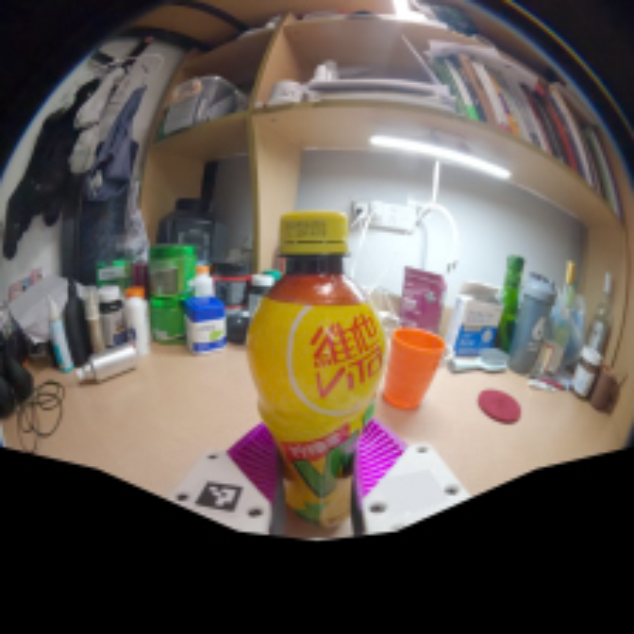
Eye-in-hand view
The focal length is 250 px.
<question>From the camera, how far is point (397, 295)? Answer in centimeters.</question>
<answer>59.3 cm</answer>
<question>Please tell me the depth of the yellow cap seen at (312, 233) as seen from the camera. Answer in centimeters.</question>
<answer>7.9 cm</answer>
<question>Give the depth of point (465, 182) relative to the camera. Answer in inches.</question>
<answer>22.6 in</answer>
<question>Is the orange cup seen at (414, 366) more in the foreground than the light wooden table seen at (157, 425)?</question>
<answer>no</answer>
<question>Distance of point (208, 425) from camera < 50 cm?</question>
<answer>yes</answer>
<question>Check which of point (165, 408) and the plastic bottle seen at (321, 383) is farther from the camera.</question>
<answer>point (165, 408)</answer>
